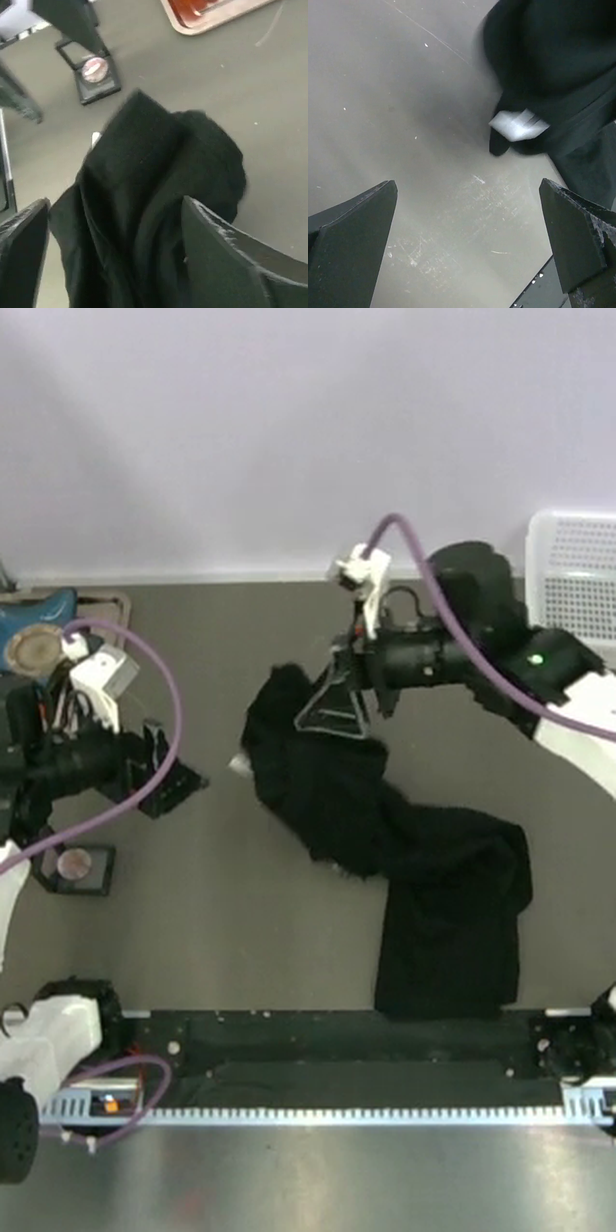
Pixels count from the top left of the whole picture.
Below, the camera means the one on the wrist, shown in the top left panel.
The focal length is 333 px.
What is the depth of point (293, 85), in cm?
44.4
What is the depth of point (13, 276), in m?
0.112
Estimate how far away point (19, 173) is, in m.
0.544
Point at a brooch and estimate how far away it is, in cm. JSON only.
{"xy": [95, 68], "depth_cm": 54.7}
